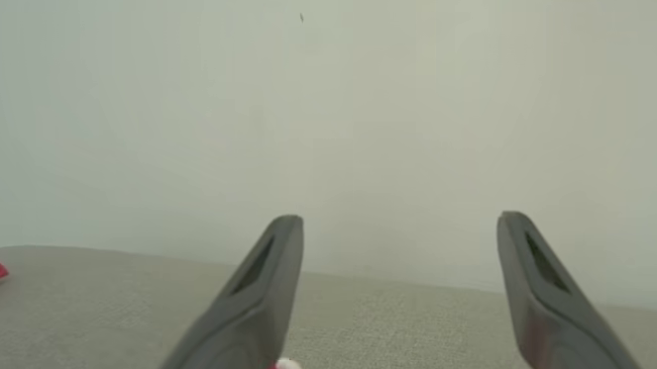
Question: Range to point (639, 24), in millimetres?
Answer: around 417 mm

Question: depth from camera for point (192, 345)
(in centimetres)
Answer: around 7.9 cm

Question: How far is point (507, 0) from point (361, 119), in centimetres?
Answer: around 20.5 cm

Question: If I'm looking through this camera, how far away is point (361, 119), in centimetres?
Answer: around 56.2 cm

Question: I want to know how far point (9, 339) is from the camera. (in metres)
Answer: around 0.402 m

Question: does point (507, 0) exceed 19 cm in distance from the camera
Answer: yes

